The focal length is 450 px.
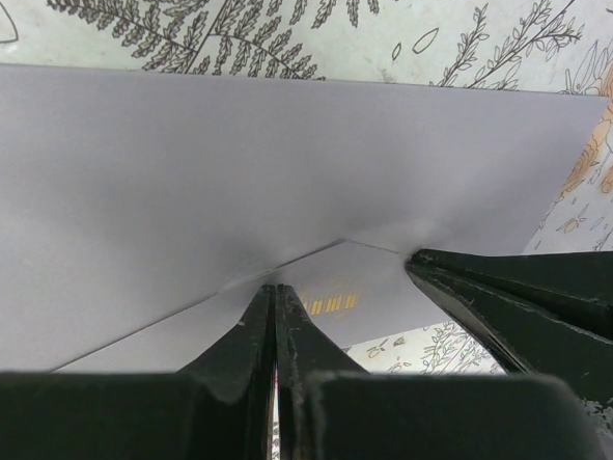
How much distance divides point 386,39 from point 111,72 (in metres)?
0.069

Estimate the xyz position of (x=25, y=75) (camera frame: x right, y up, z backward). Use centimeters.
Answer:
(-5.5, 3.0, -8.4)

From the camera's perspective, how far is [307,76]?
113 millimetres

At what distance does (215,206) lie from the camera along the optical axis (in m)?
0.121

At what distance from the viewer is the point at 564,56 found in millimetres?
154

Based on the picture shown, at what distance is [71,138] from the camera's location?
3.70 inches

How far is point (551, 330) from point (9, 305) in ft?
0.479

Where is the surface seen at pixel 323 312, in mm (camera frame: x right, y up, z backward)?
(6, -31, -171)

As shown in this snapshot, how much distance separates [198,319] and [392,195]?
0.076 metres

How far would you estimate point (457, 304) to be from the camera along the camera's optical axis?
0.506 ft

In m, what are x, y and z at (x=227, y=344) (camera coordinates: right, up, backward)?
(-0.017, -0.024, -0.092)

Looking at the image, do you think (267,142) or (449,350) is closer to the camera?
(267,142)

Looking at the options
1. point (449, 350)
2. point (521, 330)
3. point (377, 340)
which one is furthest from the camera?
point (449, 350)

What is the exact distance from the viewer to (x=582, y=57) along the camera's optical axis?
158 millimetres

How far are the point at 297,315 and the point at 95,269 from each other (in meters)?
0.054

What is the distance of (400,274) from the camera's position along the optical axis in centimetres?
18.1

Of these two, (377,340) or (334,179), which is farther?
(377,340)

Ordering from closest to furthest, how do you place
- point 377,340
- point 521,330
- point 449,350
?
point 521,330 < point 377,340 < point 449,350

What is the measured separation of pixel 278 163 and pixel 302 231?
1.07 inches

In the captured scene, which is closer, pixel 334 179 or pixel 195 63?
pixel 195 63

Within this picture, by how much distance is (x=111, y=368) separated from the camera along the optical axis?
0.137 m

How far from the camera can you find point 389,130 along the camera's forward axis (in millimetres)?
136

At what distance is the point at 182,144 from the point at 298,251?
0.182ft
